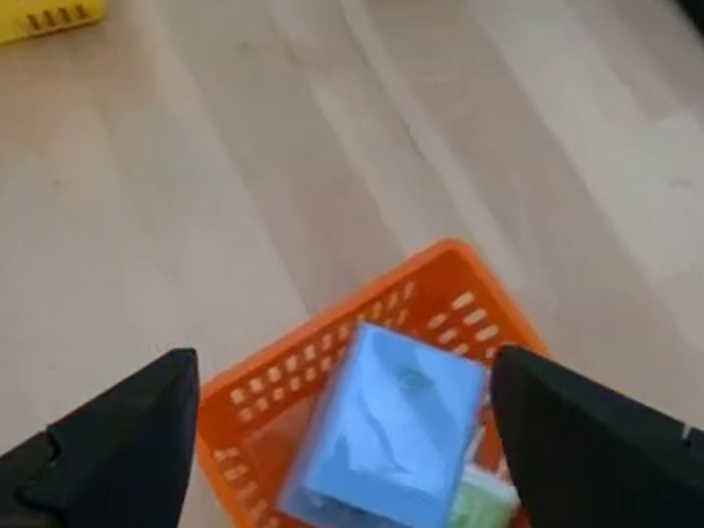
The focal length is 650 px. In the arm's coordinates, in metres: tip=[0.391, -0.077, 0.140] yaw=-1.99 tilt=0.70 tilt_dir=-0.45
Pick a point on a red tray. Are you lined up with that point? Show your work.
Red tray: pixel (277, 401)
Where the gripper would land if lowered vertically: (318, 429)
Offset right in the image: about -0.013 m
Offset up in the image: about 0.014 m
Image right, in the arm's axes = (cos(yaw), sin(yaw)) = (cos(-1.99), sin(-1.99)) = (-0.407, -0.913)
Image up, in the arm's axes = (-sin(yaw), cos(yaw)) = (0.913, -0.407)
Move = offset right * image right + offset up * image up = -0.013 * (-0.407, -0.913) + 0.014 * (0.913, -0.407) = (0.018, 0.006) m
Goal = tip + move = (0.391, -0.077) + (0.018, 0.006) = (0.409, -0.071) m
Length of the move = sqrt(0.018^2 + 0.006^2) = 0.019 m
Lined up (within 0.02 m)? 0.019 < 0.02, so yes
